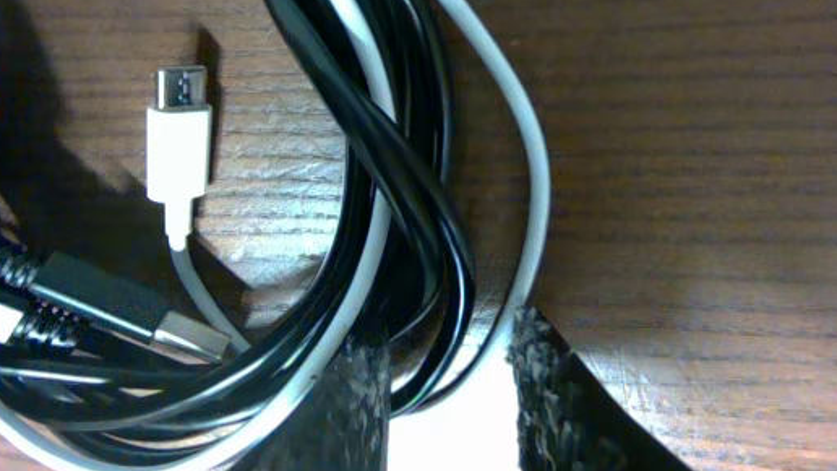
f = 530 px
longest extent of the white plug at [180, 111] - 3.5 cm.
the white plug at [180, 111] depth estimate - 9.1 cm.
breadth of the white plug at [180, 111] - 1.1 cm.
